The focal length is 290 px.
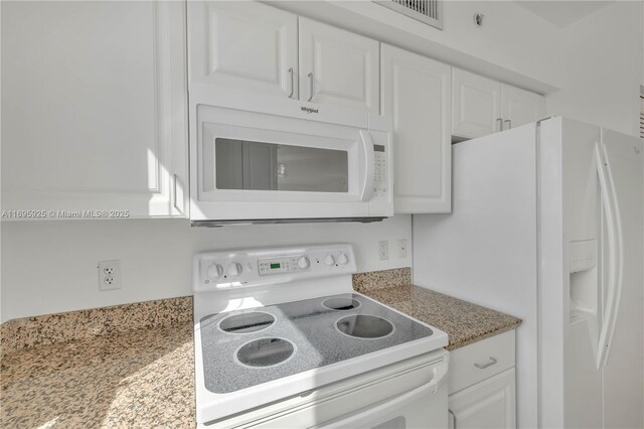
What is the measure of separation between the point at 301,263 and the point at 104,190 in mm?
812

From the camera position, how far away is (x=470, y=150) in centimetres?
143

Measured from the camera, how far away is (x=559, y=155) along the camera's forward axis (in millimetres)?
1085

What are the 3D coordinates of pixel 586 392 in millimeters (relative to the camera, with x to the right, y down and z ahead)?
(1061, 714, 1156)

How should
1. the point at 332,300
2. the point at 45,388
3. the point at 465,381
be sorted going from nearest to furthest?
the point at 45,388
the point at 465,381
the point at 332,300

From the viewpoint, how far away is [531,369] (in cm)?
119

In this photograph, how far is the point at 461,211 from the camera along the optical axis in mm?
1478

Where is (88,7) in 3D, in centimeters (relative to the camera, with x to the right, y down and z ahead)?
(-68, -60, 83)

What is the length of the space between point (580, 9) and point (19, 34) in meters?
2.68

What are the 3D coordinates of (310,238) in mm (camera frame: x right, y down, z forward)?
(-61, 125, 1517)

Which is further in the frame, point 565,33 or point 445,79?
point 565,33

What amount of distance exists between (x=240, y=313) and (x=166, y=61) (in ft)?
3.17

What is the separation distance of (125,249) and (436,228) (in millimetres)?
1512

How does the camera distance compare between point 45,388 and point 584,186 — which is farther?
point 584,186

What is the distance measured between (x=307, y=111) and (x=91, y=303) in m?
1.10

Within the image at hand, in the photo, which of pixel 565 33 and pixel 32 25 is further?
pixel 565 33

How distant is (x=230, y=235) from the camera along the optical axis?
134cm

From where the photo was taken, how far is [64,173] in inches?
31.7

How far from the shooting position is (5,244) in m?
0.98

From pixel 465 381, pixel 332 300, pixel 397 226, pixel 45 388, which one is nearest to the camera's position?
pixel 45 388

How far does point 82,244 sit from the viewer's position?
1089 millimetres

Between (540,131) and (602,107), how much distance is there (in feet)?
3.48

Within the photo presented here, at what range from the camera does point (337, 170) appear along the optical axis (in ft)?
3.84
